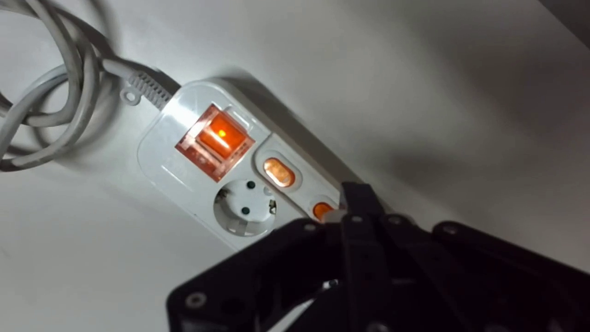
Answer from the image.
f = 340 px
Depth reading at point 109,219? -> 25.8 centimeters.
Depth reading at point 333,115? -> 23.8 centimeters.
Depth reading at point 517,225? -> 26.5 centimeters.
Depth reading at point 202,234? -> 26.2 centimeters.
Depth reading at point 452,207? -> 26.0 centimeters.
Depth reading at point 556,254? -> 27.4 centimeters.
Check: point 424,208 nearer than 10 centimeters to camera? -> Nope.
